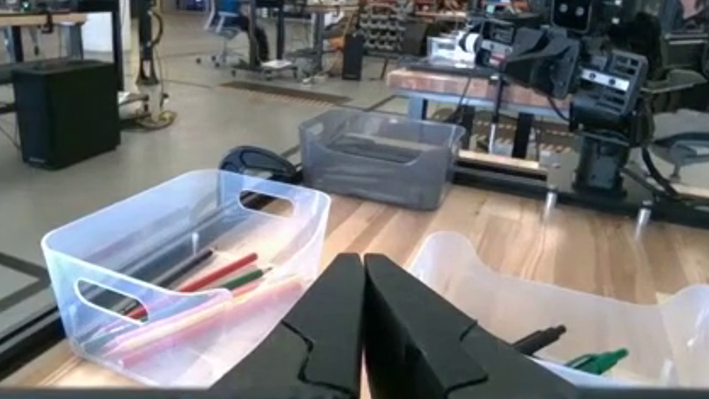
Please give distance of the spot at <39, 99> from the spot at <517, 82>. In millimetres, please. Answer: Straight line: 3093 millimetres.
Depth estimate for the spot at <39, 99>, please. In millimetres, please. Answer: It's roughly 2996 millimetres from the lens.
Guess how far the spot at <259, 73> is from the lens. In millimetres, please. Answer: About 5300 millimetres from the camera.
farther from camera: the spot at <517, 82> or the spot at <614, 364>? Answer: The spot at <517, 82> lies farther out.
Of the two, the spot at <259, 359> and the spot at <345, 124>, which one is farther back? Answer: It would be the spot at <345, 124>.
